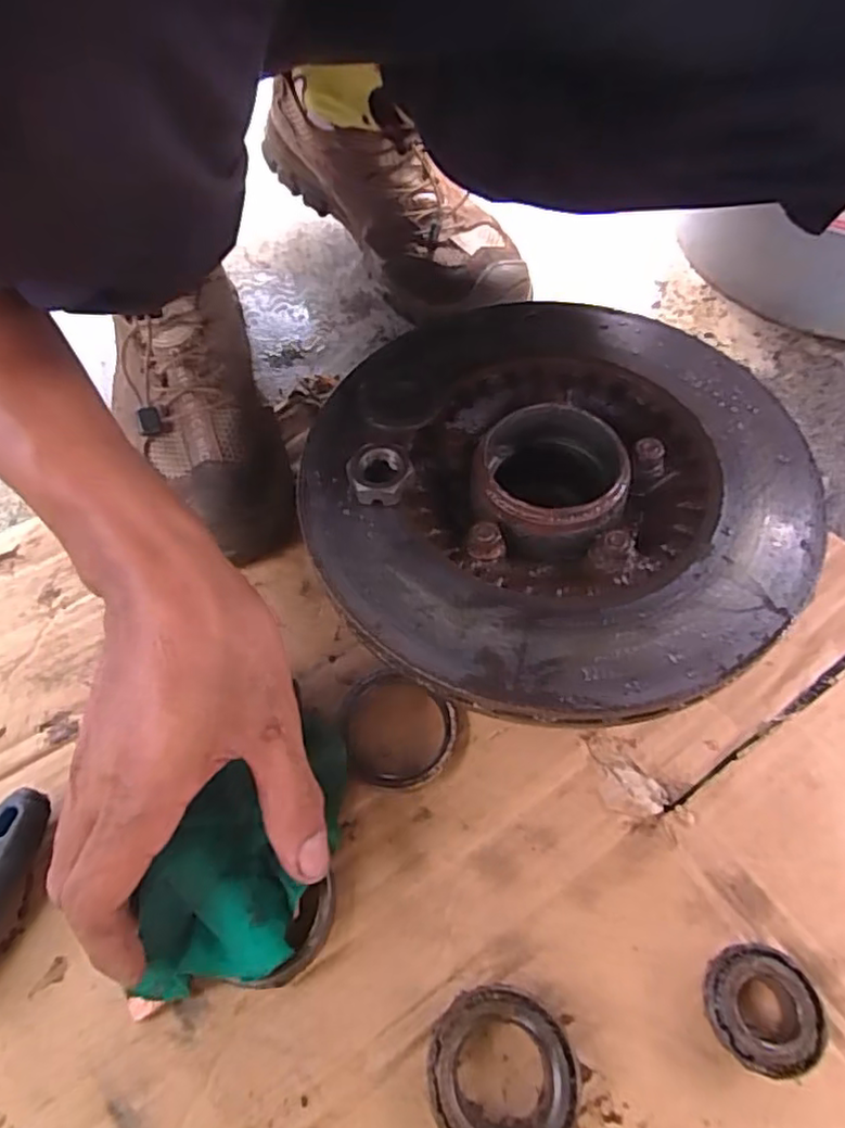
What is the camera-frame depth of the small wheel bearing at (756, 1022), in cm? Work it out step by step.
Edge pixels: (765, 945), (765, 1077)
Actual span parallel to the image plane ≈ 5.2 cm
Span in pixels = 1077 - 945 = 132 px
Focal length ≈ 680 px
Depth = focal length · actual span / span in pixels = 680 · 5.2 / 132 = 26.8 cm
